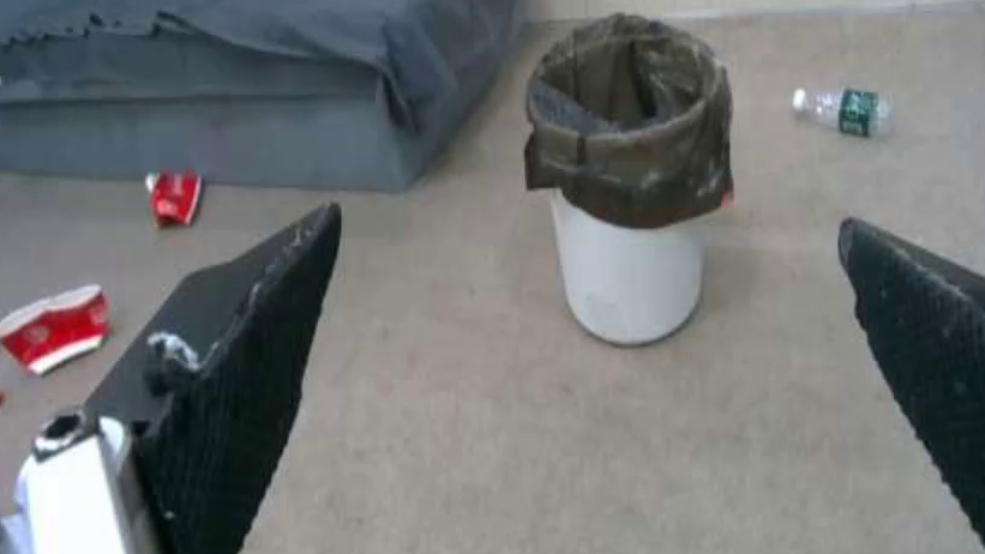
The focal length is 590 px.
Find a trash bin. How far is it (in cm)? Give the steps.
Location: (626, 277)
Endpoints: (527, 180), (731, 177)
Size in pixels = sqrt((731 - 527)^2 + (180 - 177)^2) = 204 px
Real size: about 24.7 cm
Distance from the camera = focal length * real size / size in pixels = 590 * 24.7 / 204 = 71.4 cm
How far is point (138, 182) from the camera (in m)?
1.442
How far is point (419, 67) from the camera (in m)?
1.076
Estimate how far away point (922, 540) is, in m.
0.556
